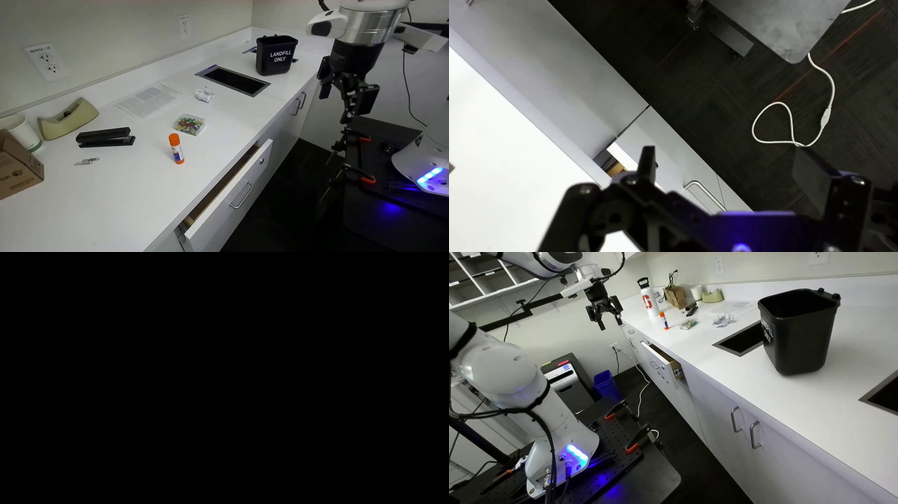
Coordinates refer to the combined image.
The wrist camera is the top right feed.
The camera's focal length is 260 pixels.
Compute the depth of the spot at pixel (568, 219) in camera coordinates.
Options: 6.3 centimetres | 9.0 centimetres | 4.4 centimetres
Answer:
9.0 centimetres
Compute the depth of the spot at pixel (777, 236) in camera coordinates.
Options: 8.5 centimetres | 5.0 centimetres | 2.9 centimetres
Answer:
8.5 centimetres
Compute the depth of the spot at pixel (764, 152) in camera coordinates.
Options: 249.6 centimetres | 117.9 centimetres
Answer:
117.9 centimetres
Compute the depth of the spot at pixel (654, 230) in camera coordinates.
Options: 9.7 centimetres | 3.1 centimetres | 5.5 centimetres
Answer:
9.7 centimetres
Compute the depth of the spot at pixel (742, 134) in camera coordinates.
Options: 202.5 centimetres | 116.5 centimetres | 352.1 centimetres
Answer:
116.5 centimetres
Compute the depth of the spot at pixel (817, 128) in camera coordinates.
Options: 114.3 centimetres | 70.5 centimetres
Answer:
114.3 centimetres
